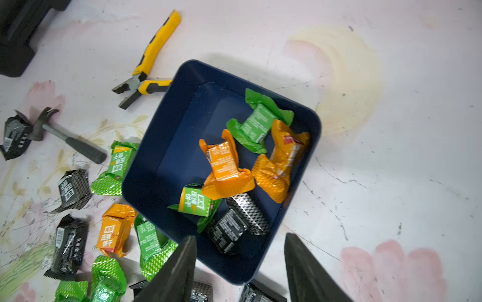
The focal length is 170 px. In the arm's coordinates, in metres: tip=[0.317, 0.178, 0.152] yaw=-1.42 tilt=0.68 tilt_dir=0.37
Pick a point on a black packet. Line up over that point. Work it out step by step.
Black packet: pixel (235, 227)
Going straight down, the gripper lands at: (256, 212)
Offset right in the image ≈ -0.027 m
Offset up in the image ≈ -0.017 m
Image right, in the arm's axes = (cos(yaw), sin(yaw)) = (cos(-1.42), sin(-1.42)) = (0.150, -0.989)
Image up, in the arm's axes = (-sin(yaw), cos(yaw)) = (0.989, 0.150)
Move = offset right × image right + offset up × image up = -0.027 × (0.150, -0.989) + (-0.017) × (0.989, 0.150) = (-0.021, 0.024) m
Target = tip + move = (0.317, 0.178) + (-0.021, 0.024) = (0.296, 0.202) m
Length of the move = √((-0.021)² + 0.024²) = 0.032 m
Already lined up (within 0.02 m)? 0.032 ≥ 0.02, so no
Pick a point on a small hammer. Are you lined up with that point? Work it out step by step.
Small hammer: pixel (65, 138)
Going straight down, the gripper lands at: (256, 212)
Offset right in the image ≈ -0.332 m
Offset up in the image ≈ 0.102 m
Image right, in the arm's axes = (cos(yaw), sin(yaw)) = (cos(-1.42), sin(-1.42)) = (0.150, -0.989)
Image up, in the arm's axes = (-sin(yaw), cos(yaw)) = (0.989, 0.150)
Move = offset right × image right + offset up × image up = -0.332 × (0.150, -0.989) + 0.102 × (0.989, 0.150) = (0.051, 0.344) m
Target = tip + move = (0.317, 0.178) + (0.051, 0.344) = (0.368, 0.522) m
Length of the move = √(0.051² + 0.344²) = 0.348 m
Lined up (within 0.02 m)? 0.348 ≥ 0.02, so no
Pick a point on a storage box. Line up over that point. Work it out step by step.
Storage box: pixel (182, 136)
Going straight down, the gripper lands at: (256, 212)
Offset right in the image ≈ -0.113 m
Offset up in the image ≈ 0.099 m
Image right, in the arm's axes = (cos(yaw), sin(yaw)) = (cos(-1.42), sin(-1.42)) = (0.150, -0.989)
Image up, in the arm's axes = (-sin(yaw), cos(yaw)) = (0.989, 0.150)
Move = offset right × image right + offset up × image up = -0.113 × (0.150, -0.989) + 0.099 × (0.989, 0.150) = (0.081, 0.127) m
Target = tip + move = (0.317, 0.178) + (0.081, 0.127) = (0.398, 0.305) m
Length of the move = √(0.081² + 0.127²) = 0.151 m
Already lined up (within 0.02 m)? 0.151 ≥ 0.02, so no
